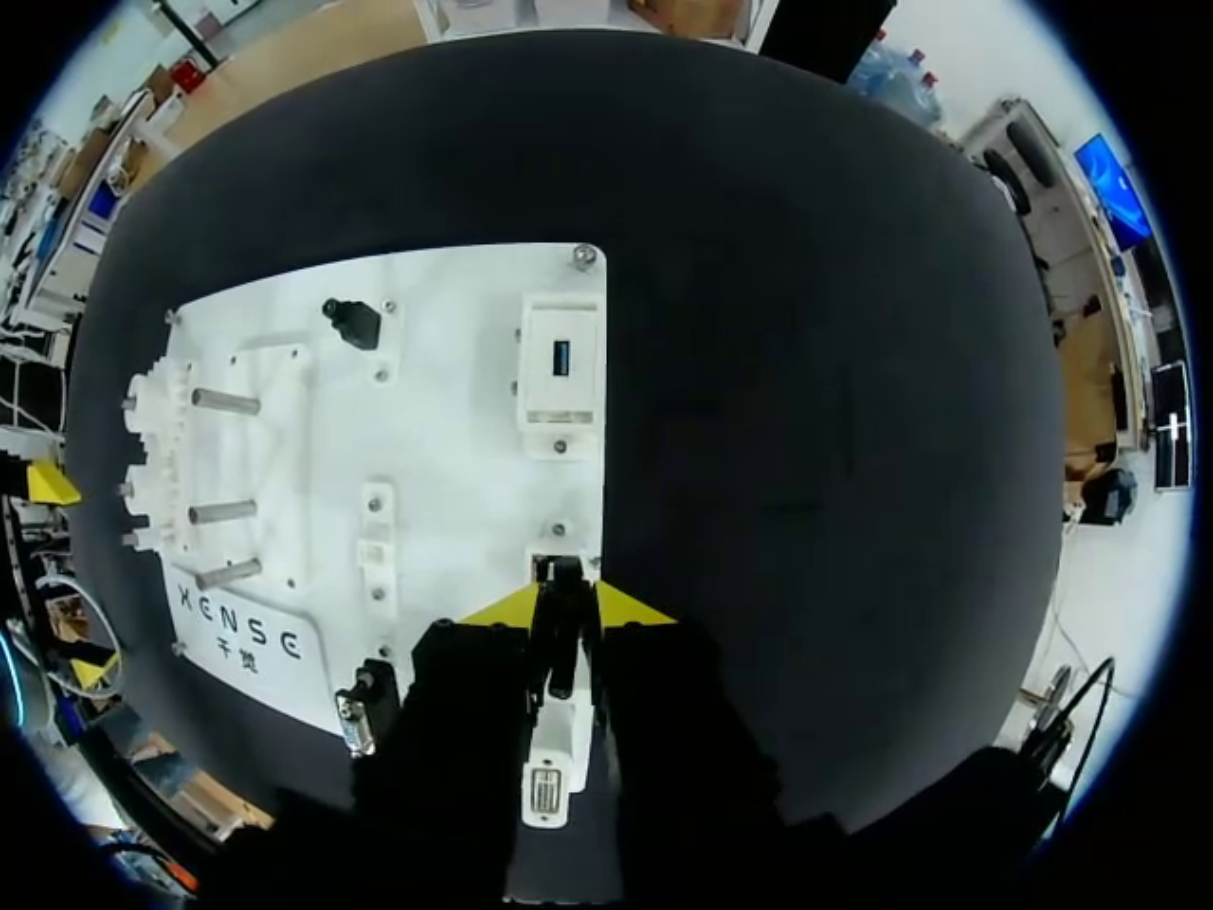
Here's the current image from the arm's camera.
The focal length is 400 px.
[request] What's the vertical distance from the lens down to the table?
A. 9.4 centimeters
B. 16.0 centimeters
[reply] B
